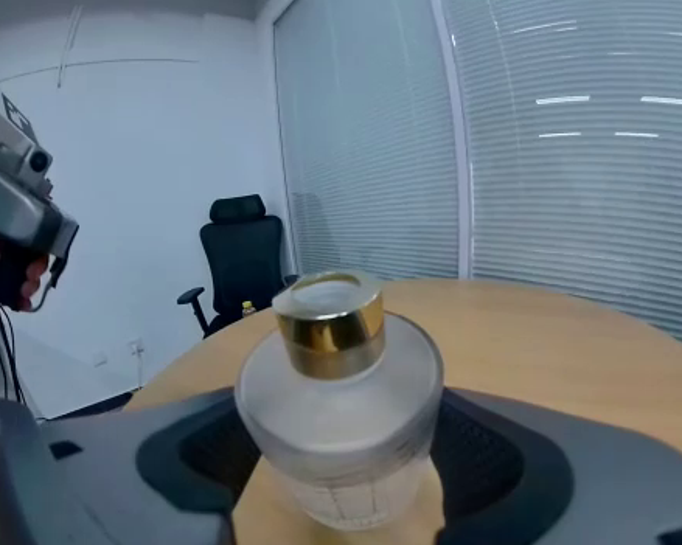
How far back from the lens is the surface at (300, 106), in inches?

44.4 in

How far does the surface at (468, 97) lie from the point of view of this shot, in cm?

57.4 cm

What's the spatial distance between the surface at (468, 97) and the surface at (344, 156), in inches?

22.8 in

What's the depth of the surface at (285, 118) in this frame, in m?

1.255 m

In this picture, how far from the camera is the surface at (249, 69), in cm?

131.1 cm

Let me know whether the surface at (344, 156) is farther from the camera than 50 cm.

Yep

